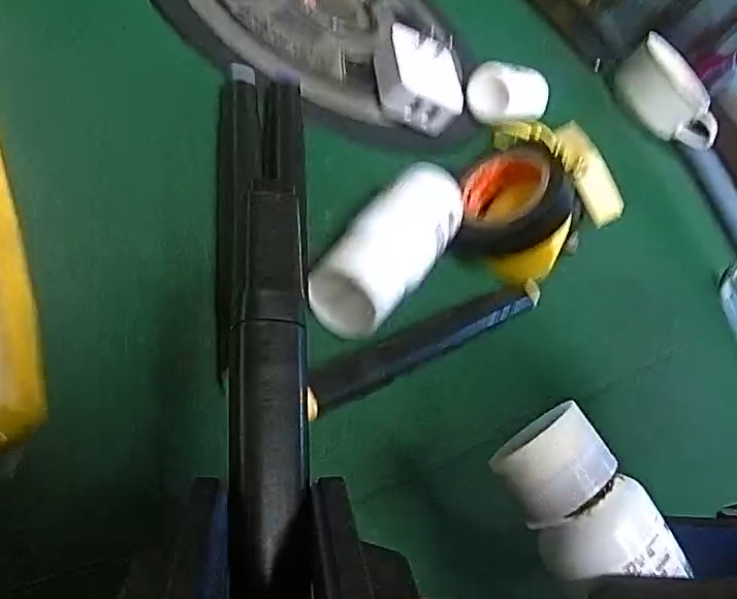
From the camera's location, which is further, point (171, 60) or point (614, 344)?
point (614, 344)

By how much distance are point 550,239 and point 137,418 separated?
189 millimetres

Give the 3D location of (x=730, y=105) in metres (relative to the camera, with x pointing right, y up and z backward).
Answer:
(2.555, 1.347, -3.780)

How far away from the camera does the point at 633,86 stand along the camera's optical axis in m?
0.535

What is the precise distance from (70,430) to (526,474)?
0.406ft

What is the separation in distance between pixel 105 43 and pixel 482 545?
9.89 inches

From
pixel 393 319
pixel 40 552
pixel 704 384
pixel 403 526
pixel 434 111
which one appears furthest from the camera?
pixel 704 384

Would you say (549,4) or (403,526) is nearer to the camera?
(403,526)

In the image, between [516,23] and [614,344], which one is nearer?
[614,344]

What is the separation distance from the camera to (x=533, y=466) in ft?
0.520

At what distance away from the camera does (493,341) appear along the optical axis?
277 millimetres

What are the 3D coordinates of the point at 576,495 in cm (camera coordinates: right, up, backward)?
(5.5, -4.9, -15.4)

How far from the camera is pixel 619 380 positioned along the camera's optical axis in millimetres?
323

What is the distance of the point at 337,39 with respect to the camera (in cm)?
33.1

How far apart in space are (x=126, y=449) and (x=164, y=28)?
196 millimetres

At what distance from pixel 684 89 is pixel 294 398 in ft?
1.761

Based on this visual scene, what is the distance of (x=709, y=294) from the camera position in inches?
18.28

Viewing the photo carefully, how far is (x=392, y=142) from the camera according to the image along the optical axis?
0.308m

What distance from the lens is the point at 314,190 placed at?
0.260 metres

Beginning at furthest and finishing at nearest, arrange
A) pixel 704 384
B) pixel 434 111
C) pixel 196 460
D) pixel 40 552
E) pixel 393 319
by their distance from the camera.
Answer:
pixel 704 384 > pixel 434 111 > pixel 393 319 > pixel 196 460 > pixel 40 552

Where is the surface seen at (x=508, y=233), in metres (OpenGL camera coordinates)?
(0.060, 0.028, -0.267)

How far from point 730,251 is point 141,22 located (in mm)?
544

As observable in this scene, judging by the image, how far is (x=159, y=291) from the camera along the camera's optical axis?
0.196 metres
